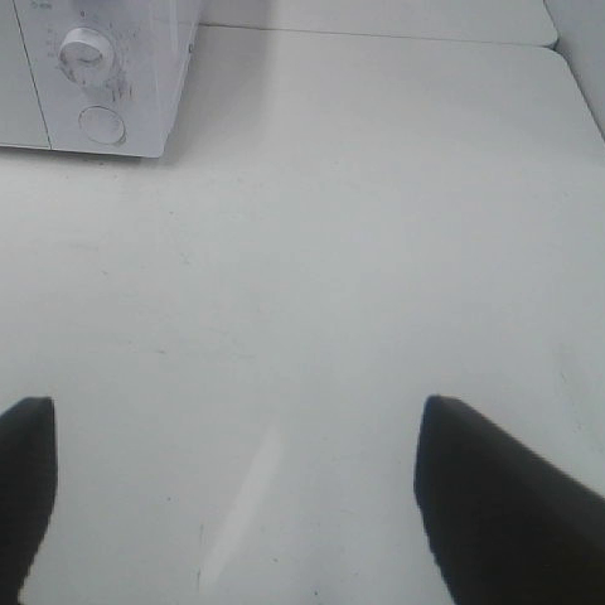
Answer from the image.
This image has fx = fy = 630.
Is the round button located at column 103, row 126 closest to the right or left edge of the photo?
a) left
b) right
a
Going by the picture, should the white microwave located at column 44, row 74 be shifted right or left to make it more off-centre?
a) left
b) right
a
